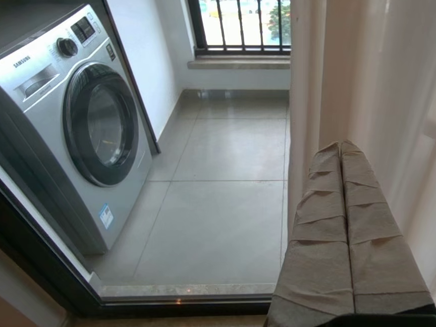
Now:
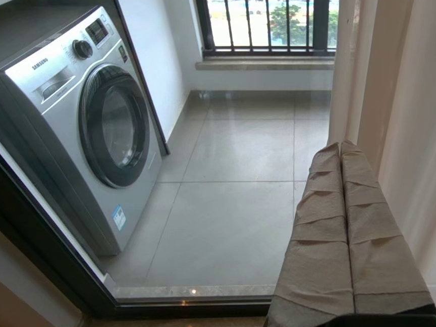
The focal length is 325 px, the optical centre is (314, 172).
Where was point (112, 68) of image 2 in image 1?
[99, 67]
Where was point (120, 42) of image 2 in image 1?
[107, 40]
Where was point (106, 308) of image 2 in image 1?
[91, 306]
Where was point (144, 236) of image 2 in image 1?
[132, 235]
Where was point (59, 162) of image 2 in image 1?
[43, 161]
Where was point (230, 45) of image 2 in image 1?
[222, 44]
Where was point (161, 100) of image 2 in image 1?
[151, 98]
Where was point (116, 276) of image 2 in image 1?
[103, 274]
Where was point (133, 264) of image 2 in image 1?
[121, 262]
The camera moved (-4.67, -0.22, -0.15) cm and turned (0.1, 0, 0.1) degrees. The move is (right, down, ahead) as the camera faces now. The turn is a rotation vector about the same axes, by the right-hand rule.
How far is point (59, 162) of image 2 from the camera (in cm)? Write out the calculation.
Same point in image 1: (43, 161)
Lens distortion: small
Without the rotation = (43, 161) rotated by (-0.1, 0, -0.1) degrees = (43, 162)
Parallax in x = 43 − 59 = -16 px
Pixels from centre = 43 − 314 = -271 px
Depth = (focal length × move right − pixels from centre × move ahead) ÷ parallax = (325 × (-4.67) − (-271) × (-0.15)) ÷ (-16) = (-1517.75 − 40.65) ÷ (-16) = -1558.4 ÷ (-16) = 97.4 cm
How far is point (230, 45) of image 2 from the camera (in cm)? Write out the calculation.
Same point in image 1: (222, 44)
Lens distortion: small
Without the rotation = (222, 44) rotated by (-0.1, 0, -0.1) degrees = (222, 45)
Parallax in x = 222 − 230 = -8 px, too small to triangulate
Estimated depth ≈ 202.1 cm
